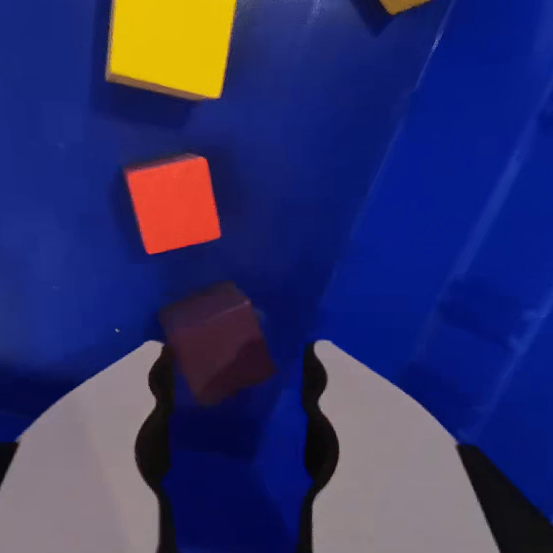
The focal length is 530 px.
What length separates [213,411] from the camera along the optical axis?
18.4 centimetres

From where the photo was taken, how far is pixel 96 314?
0.163 metres

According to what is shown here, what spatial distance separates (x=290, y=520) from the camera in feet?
0.544

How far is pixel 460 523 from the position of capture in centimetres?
7.4

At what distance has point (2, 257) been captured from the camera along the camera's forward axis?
0.498 feet
